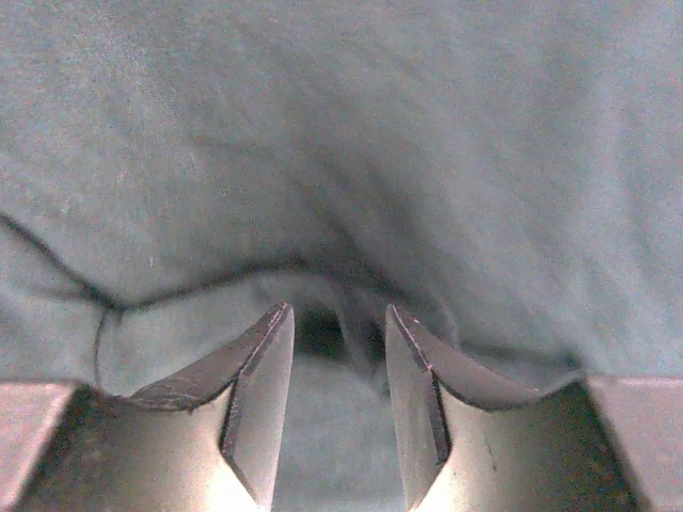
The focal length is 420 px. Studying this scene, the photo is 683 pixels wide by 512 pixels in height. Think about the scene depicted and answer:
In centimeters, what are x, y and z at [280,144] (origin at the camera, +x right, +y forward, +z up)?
(-2.0, 14.7, 3.8)

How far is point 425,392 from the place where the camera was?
7.5 cm

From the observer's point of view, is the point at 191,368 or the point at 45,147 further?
the point at 45,147

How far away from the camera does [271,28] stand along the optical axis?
130 mm

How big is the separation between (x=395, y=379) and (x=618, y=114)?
0.138 metres

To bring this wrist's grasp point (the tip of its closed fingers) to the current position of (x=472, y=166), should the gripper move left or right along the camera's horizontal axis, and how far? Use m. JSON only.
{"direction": "right", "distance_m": 0.052}

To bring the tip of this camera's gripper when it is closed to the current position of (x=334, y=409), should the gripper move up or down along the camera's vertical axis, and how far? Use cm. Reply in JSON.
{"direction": "down", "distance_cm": 5.7}

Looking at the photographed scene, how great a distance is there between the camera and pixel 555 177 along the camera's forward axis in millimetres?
171

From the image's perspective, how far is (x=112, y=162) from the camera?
0.458 ft

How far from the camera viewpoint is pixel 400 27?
136 mm

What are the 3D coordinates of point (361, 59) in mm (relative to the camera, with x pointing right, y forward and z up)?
(8, 138, 64)

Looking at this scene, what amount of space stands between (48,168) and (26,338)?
2.83 inches

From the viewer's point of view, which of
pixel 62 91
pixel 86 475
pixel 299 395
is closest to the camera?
pixel 86 475

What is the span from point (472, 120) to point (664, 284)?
0.142 meters

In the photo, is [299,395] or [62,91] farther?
[299,395]

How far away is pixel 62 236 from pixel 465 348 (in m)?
0.179

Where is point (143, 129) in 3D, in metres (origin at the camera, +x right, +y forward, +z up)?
(-0.064, 0.137, 0.041)

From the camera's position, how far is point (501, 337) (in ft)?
0.678

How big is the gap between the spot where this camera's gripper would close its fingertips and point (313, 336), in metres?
0.043

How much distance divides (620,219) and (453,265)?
79 mm

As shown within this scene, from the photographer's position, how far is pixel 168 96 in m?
0.134

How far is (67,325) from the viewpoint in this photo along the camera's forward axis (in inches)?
6.47

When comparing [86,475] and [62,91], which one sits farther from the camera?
[62,91]

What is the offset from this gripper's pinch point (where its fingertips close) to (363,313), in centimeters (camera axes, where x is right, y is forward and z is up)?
(1.1, 3.7, -0.5)

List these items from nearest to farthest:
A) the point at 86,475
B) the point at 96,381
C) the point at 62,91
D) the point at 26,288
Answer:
the point at 86,475 < the point at 62,91 < the point at 26,288 < the point at 96,381

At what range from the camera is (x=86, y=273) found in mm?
156

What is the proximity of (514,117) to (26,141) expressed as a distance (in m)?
0.168
